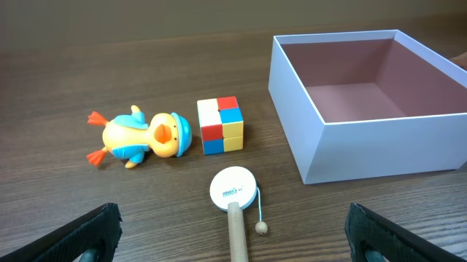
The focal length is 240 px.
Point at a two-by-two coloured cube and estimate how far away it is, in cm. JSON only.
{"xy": [220, 113], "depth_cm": 28.1}
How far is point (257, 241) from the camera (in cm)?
22.2
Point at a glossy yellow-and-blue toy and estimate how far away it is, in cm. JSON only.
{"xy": [130, 137], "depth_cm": 26.6}
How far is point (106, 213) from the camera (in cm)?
8.5
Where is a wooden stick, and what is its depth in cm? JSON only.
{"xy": [234, 209], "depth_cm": 22.9}
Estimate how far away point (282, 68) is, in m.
0.310
